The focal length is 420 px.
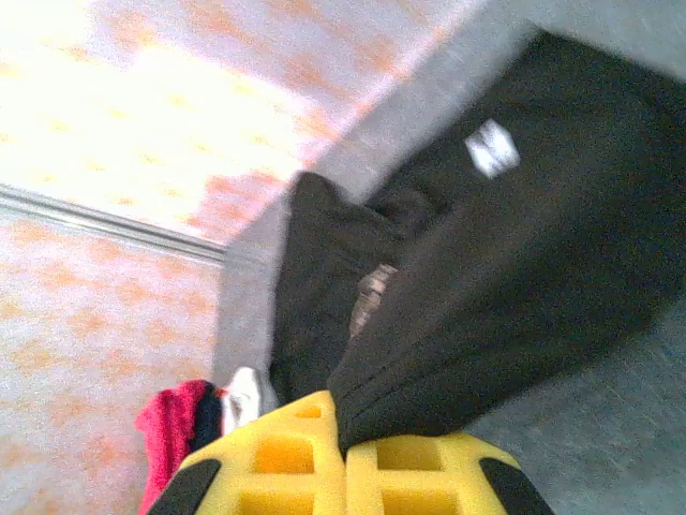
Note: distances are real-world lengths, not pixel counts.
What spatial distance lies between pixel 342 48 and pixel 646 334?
0.44 meters

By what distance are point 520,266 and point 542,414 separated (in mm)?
106

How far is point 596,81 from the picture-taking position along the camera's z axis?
0.29 metres

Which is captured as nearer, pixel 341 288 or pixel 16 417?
pixel 341 288

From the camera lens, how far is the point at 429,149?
1.384 feet

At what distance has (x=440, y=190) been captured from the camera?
0.39 metres

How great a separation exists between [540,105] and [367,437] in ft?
1.07

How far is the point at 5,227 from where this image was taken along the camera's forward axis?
27.79 inches

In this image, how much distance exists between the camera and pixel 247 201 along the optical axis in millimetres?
778

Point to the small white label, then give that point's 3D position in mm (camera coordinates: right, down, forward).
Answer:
(491,148), at (121, -88, 351)

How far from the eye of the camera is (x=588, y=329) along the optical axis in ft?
0.83

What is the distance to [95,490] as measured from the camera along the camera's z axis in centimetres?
64.2

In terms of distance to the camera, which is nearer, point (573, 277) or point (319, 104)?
point (573, 277)

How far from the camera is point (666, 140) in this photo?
9.75 inches

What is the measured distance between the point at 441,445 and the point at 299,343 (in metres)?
0.46

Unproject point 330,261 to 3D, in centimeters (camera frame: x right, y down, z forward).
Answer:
(-2.0, 0.9, 50.8)

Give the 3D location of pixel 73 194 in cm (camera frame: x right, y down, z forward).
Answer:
(-49.4, -10.7, 74.9)

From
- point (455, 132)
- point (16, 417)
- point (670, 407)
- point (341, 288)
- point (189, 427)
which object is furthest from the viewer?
point (16, 417)
